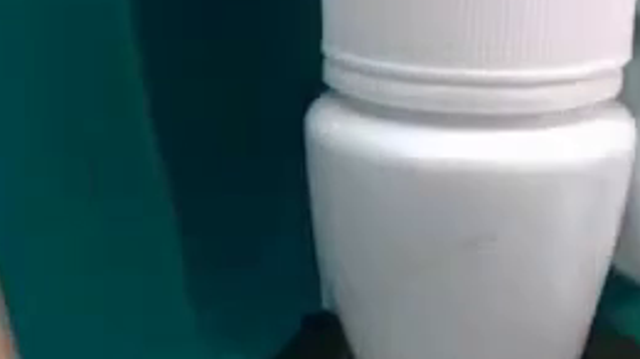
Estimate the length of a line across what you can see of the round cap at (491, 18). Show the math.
True span ≈ 3.1 cm
Edges: (323, 18), (631, 18)
Apparent span = 631 − 323 = 308 px
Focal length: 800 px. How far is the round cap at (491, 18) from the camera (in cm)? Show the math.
Distance = focal length × true span / apparent span = 800 × 3.1 / 308 = 8.1 cm
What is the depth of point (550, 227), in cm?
8.0
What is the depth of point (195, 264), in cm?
16.8
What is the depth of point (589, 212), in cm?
8.2
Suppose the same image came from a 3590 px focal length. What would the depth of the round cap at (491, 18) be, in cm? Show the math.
Distance = focal length × true span / apparent span = 3590 × 3.1 / 308 = 36.1 cm
